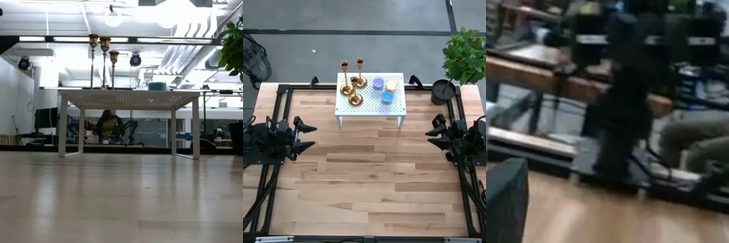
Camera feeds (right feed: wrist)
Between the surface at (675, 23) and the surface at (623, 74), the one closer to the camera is the surface at (675, 23).
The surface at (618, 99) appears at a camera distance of 0.757 m.
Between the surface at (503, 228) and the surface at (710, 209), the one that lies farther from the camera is the surface at (710, 209).
